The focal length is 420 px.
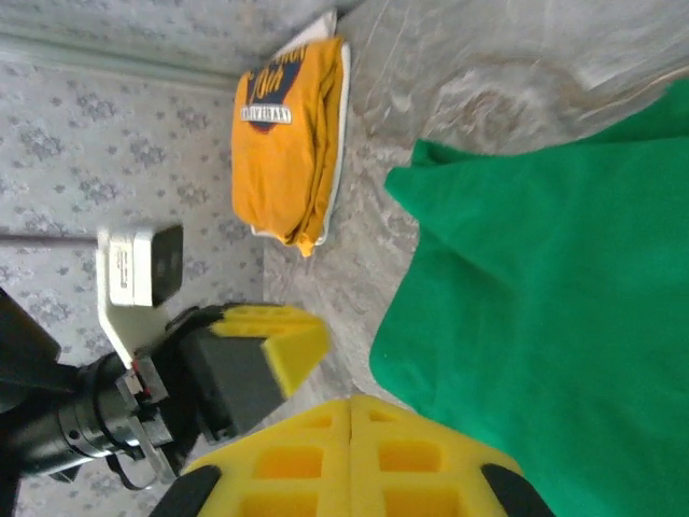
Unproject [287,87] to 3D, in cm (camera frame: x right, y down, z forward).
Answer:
(-6.2, -18.4, 45.1)

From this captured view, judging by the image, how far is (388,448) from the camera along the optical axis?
71 mm

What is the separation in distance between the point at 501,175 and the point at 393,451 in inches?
7.19

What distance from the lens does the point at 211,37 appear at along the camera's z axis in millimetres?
521

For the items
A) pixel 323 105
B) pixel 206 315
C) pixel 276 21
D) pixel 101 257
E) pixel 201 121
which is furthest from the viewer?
pixel 201 121

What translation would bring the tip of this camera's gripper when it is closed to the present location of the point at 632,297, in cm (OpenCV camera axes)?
(11.1, -2.0, 6.9)

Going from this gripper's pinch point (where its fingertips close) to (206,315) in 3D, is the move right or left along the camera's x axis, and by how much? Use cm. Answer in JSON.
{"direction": "left", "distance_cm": 8.3}

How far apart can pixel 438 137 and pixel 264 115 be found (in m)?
0.269

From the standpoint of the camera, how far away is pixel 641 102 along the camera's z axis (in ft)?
0.626

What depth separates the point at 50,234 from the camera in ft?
1.871

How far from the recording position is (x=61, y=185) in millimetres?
569

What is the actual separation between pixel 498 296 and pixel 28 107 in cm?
62.2

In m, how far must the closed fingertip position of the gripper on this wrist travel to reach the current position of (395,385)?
0.196

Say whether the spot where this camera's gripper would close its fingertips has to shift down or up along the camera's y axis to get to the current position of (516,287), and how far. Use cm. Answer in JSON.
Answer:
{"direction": "up", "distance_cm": 2.1}

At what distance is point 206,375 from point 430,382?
5.17 inches

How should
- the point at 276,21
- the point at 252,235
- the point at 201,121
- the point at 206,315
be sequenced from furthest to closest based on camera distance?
the point at 252,235 > the point at 201,121 > the point at 276,21 > the point at 206,315

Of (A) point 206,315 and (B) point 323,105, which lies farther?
(B) point 323,105

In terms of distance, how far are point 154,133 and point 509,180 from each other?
1.857 ft

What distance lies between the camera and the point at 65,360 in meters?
0.600

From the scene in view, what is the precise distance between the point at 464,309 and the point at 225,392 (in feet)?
0.467

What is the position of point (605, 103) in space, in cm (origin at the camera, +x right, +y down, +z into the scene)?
(12.7, -7.6, 20.4)

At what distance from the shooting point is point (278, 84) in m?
0.471

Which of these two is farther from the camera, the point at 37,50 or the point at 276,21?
the point at 37,50

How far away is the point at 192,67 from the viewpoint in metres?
0.614

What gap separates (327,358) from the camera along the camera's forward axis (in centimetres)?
47.3

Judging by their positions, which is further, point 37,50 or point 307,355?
point 37,50

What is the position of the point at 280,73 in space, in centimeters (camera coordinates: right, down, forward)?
(-7.3, -20.8, 47.0)
